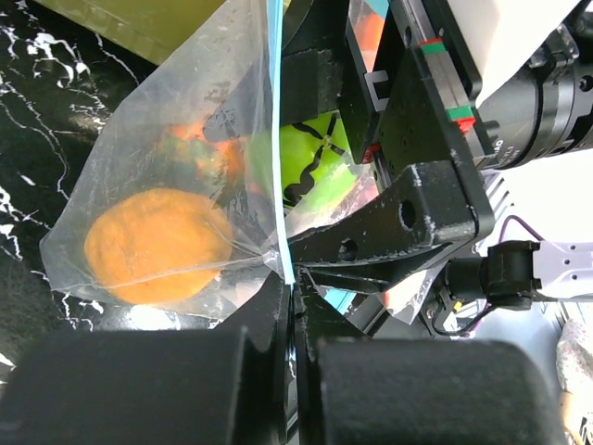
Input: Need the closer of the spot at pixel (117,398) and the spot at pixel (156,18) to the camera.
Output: It's the spot at pixel (117,398).
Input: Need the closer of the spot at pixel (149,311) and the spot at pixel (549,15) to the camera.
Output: It's the spot at pixel (549,15).
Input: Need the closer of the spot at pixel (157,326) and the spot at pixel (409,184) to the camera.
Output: It's the spot at pixel (409,184).
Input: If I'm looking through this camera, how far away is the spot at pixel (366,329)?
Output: The spot at pixel (366,329) sits about 45.8cm away.
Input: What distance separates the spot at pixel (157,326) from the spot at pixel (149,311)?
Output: They're about 1.5cm apart.
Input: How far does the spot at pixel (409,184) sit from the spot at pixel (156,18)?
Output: About 25.1cm.
